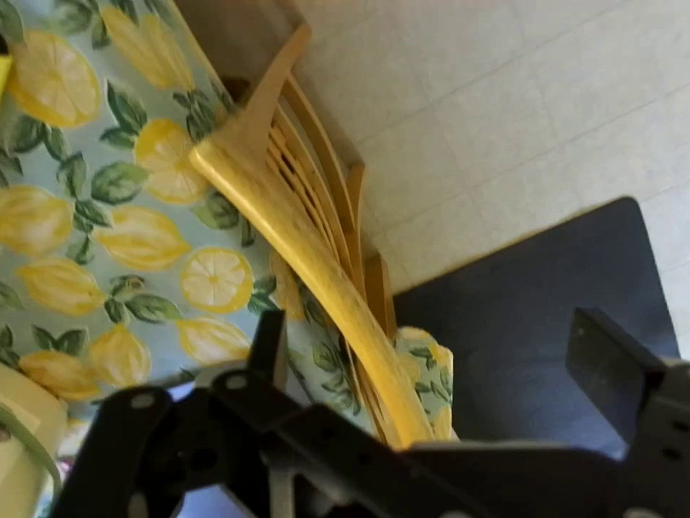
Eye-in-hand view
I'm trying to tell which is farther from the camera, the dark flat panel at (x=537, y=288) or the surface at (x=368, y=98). the dark flat panel at (x=537, y=288)
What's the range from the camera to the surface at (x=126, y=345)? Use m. around 0.577 meters
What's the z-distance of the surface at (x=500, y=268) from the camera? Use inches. around 55.9 inches
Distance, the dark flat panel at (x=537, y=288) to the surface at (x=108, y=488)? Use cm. around 148.1 centimeters
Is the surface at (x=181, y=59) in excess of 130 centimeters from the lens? no
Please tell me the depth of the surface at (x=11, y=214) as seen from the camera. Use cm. around 49.6 centimeters
